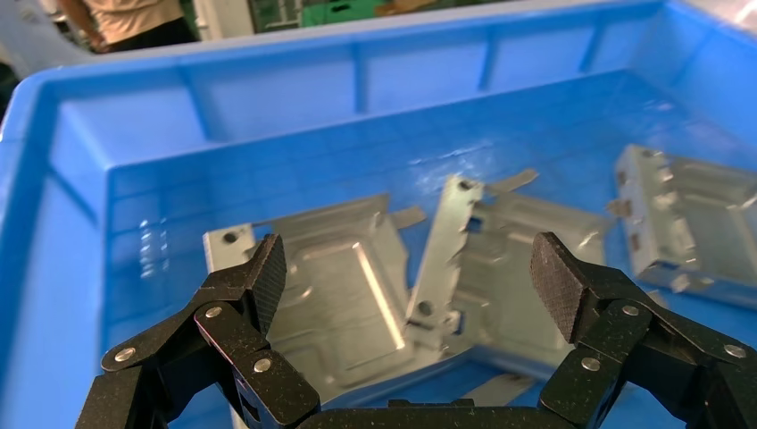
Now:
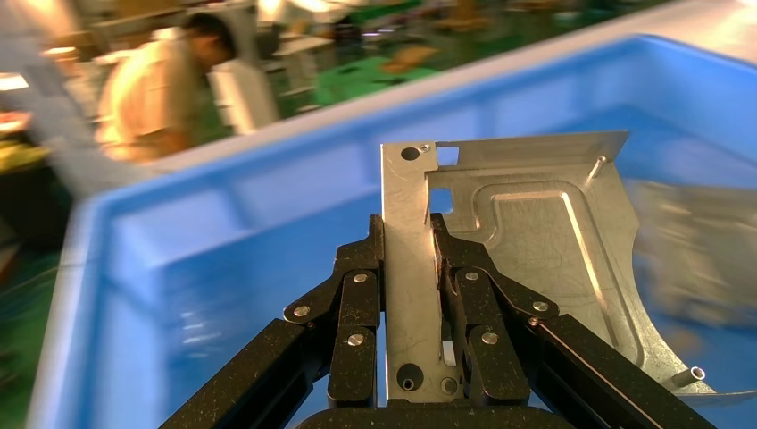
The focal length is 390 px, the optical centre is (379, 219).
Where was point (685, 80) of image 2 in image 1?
[694, 50]
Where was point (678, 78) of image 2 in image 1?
[688, 47]
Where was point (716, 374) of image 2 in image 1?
hidden
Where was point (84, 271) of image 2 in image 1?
[7, 154]
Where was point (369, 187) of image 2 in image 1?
[351, 116]
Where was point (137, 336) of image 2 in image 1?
[73, 240]
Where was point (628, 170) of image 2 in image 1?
[621, 136]
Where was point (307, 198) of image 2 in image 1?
[283, 118]
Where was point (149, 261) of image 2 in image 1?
[95, 162]
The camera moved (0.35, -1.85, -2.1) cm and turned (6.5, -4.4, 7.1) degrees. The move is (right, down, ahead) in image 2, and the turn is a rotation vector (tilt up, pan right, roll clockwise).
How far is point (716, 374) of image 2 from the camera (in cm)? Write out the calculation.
Match in image 1: hidden, so can't triangulate
Depth ≈ 21.5 cm
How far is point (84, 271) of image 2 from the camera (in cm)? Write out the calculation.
Match in image 1: (7, 154)
Lens distortion: small
Without the rotation = (7, 154) rotated by (-6.5, 4.4, -7.1) degrees = (60, 243)
Parallax in y = 243 − 271 = -28 px
Pixels from centre = 243 − 219 = 24 px
Depth = (focal length × move down − pixels from centre × move ahead) / parallax = (390 × (-1.85) − 24 × (-2.1)) / (-28) = (-721.5 − (-50.4)) / (-28) = -671.1 / (-28) = 24.0 cm
